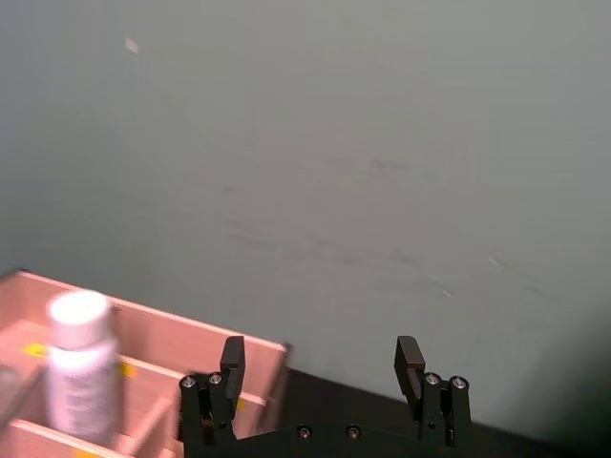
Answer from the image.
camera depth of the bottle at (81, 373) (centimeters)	24.5
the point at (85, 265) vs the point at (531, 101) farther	point at (85, 265)
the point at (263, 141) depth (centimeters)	42.7
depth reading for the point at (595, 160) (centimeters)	36.7
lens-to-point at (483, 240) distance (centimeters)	41.4
